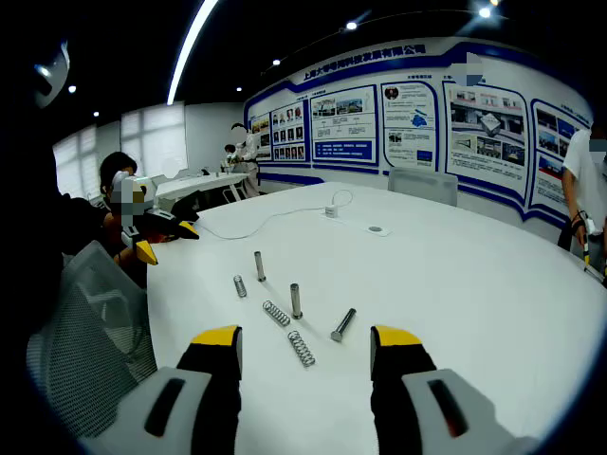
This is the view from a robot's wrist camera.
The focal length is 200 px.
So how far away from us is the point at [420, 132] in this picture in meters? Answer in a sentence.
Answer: From where the picture was taken, the point at [420, 132] is about 1.67 m away.
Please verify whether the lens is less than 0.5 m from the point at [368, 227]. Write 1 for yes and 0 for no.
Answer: 0
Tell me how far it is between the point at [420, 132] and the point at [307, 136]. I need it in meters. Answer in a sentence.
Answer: The distance of the point at [420, 132] from the point at [307, 136] is about 1.81 m.
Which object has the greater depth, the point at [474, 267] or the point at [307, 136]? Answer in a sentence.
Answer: Given the point at [474, 267] and the point at [307, 136], the farther one from the lens is the point at [307, 136].
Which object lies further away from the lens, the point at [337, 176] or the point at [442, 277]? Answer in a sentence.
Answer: Of the point at [337, 176] and the point at [442, 277], the one farther from the camera is the point at [337, 176].
